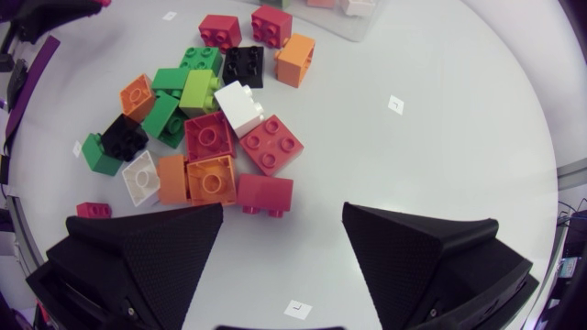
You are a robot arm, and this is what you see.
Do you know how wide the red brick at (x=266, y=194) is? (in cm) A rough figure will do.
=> 2
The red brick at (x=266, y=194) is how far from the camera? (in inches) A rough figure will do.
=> 5
